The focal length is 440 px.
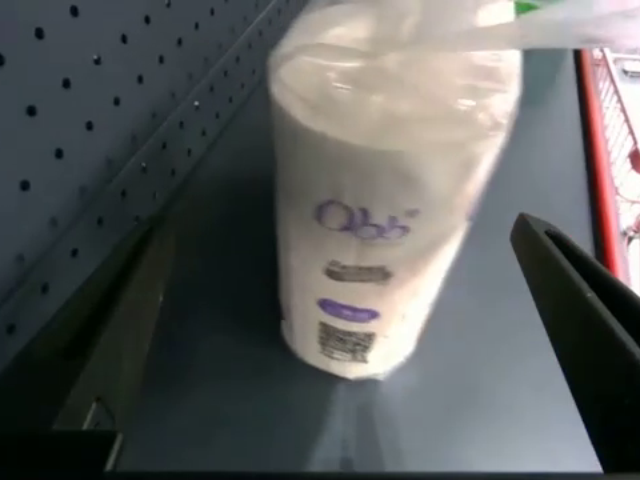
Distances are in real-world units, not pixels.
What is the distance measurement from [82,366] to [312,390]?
15.5 cm

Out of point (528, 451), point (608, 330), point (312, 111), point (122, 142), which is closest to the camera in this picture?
point (608, 330)

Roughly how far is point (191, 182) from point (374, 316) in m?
0.224

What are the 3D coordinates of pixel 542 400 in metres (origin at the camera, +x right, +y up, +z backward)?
(0.104, -0.076, -0.206)

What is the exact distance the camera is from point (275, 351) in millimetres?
232

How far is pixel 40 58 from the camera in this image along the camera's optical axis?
234 mm

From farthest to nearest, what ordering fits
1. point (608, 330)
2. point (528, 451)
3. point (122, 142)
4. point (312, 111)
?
point (122, 142), point (528, 451), point (312, 111), point (608, 330)

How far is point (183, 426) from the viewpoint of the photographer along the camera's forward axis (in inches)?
8.22

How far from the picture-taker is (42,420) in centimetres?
6.5

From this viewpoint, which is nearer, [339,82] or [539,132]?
[339,82]

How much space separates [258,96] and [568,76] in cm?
28.2

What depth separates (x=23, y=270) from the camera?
0.766 ft

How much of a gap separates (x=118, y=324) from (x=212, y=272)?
0.609 feet

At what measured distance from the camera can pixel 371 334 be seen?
0.581 feet

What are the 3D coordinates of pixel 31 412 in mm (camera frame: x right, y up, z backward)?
(-45, -27, -66)

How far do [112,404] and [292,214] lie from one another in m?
0.074

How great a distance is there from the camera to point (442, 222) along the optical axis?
0.410ft

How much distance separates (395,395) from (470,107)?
0.487 ft

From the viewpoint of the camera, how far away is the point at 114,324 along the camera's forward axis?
0.087 meters

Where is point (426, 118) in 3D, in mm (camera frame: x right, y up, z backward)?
(26, 30, -107)

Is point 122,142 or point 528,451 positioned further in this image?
point 122,142

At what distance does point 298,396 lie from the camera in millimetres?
214

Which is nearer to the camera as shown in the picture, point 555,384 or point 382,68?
point 382,68
